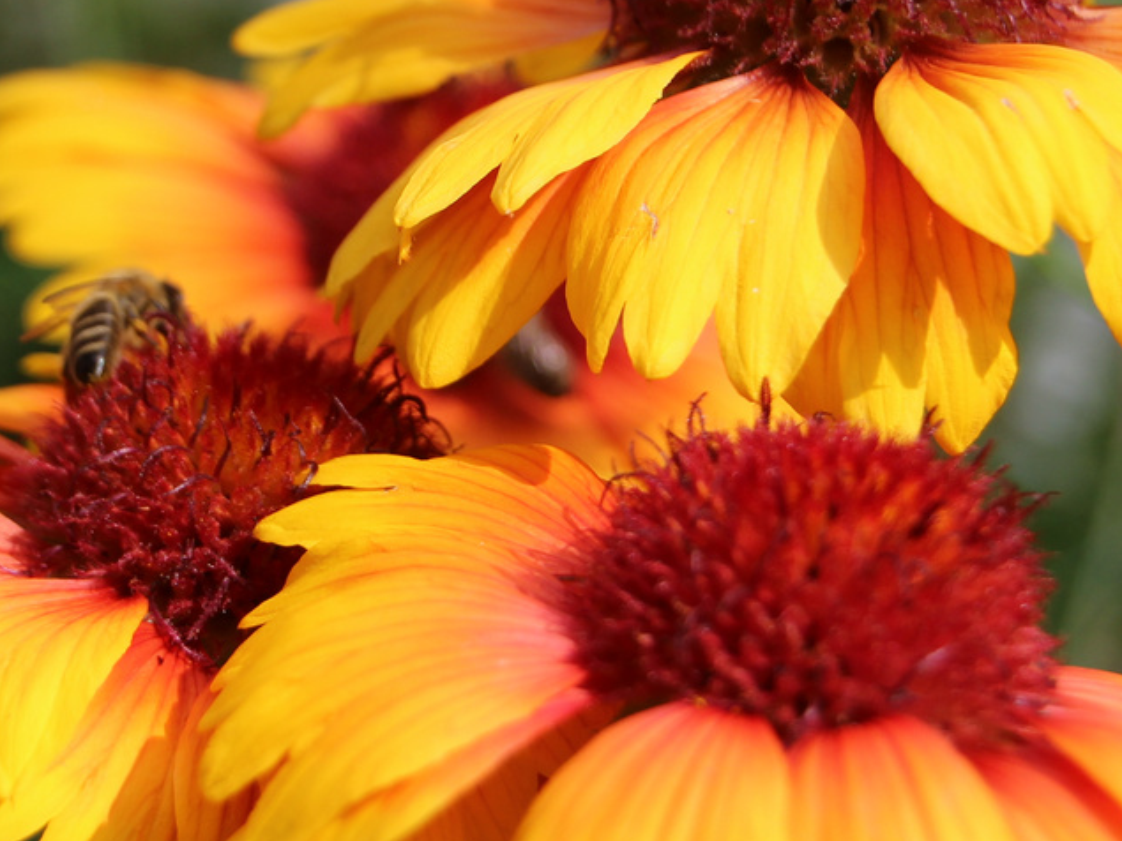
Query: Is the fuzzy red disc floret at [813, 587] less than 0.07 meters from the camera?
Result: No
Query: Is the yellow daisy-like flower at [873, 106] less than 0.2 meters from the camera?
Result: Yes
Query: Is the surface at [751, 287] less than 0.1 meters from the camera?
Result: No
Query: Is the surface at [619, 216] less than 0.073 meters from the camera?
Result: No
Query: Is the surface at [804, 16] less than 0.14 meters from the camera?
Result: No
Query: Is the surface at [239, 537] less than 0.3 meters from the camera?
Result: Yes
